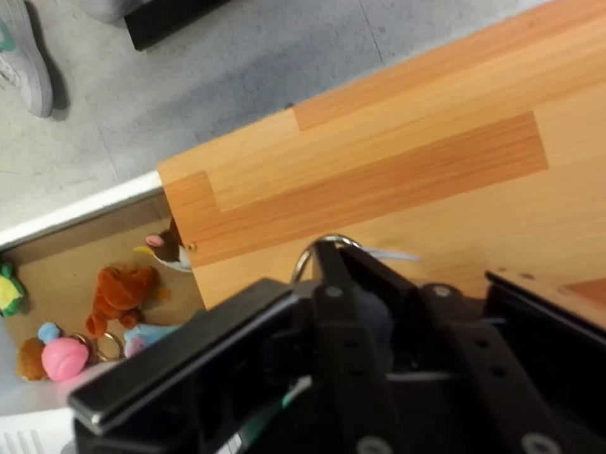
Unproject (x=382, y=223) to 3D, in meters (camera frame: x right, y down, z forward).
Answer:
(0.047, -0.002, 0.277)

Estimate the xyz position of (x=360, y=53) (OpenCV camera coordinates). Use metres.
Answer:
(0.097, -0.299, 0.805)

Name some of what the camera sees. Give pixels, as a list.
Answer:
- gray doll (376,321)

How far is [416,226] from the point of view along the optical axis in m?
0.271

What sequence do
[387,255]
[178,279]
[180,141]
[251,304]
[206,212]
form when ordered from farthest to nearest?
[180,141] > [178,279] > [206,212] > [387,255] > [251,304]

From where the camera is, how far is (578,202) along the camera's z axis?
244 mm

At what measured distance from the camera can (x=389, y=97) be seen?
26.2 cm

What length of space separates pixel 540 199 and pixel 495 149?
0.113 ft

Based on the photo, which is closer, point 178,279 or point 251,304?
point 251,304

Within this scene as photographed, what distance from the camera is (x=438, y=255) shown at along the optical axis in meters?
0.271

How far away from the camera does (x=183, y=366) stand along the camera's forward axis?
9.4 centimetres

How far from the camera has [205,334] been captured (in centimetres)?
10.5

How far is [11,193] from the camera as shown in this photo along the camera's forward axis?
1.134 meters

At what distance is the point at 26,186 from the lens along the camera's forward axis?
1113 mm

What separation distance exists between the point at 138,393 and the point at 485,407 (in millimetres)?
62

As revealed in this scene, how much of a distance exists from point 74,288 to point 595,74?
1.581 feet

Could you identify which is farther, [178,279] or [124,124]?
[124,124]
